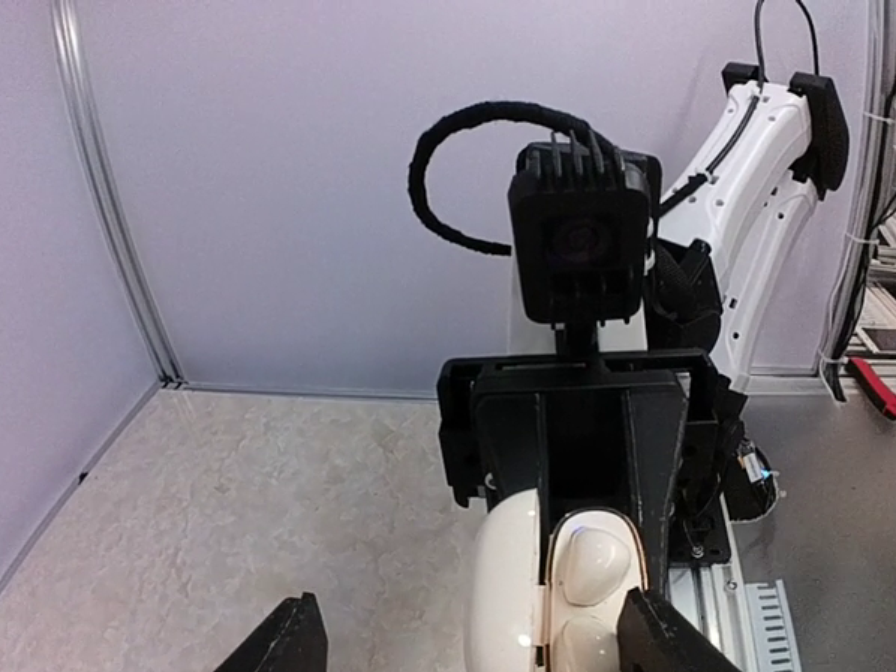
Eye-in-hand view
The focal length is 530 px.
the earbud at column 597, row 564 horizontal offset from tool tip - 27 mm right.
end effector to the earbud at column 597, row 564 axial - 12 mm.
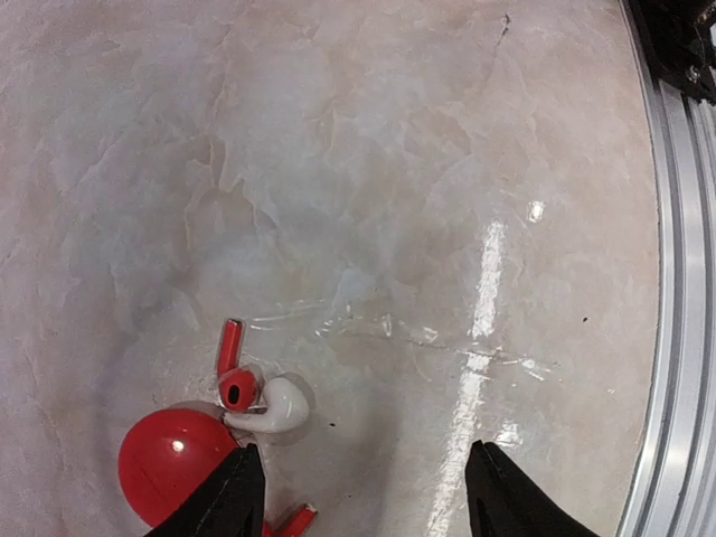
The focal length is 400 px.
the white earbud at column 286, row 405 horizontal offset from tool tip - 25 mm left.
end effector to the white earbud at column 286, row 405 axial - 30 mm.
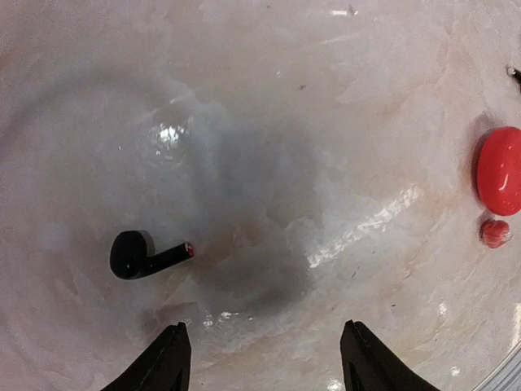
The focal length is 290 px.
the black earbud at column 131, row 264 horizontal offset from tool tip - 49 mm left.
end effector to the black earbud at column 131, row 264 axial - 13 mm.
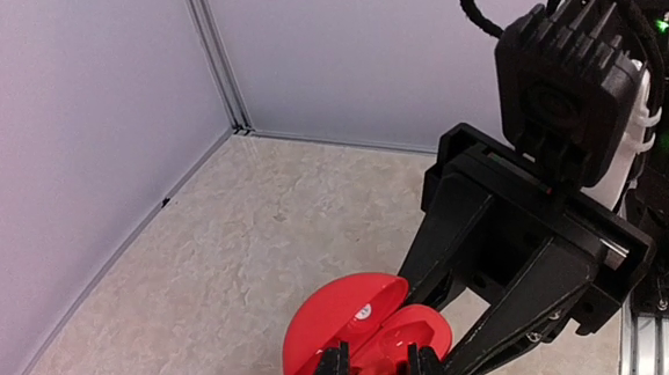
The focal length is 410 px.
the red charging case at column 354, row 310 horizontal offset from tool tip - 6 mm left.
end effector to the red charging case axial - 13 mm.
